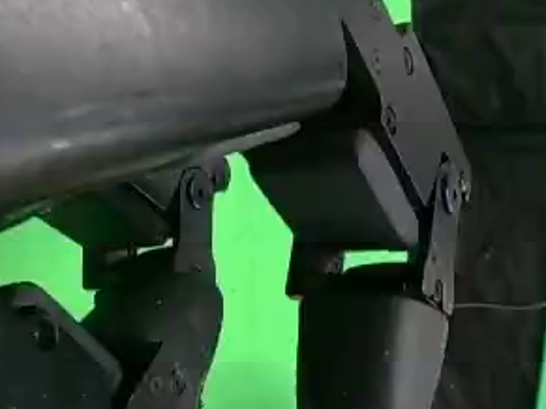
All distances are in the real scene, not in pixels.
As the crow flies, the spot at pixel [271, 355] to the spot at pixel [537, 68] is 659 millimetres.
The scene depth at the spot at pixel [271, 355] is 355 millimetres.
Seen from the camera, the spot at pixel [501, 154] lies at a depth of 929 millimetres.
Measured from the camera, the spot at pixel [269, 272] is 353 millimetres away.
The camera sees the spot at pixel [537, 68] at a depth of 881 millimetres.
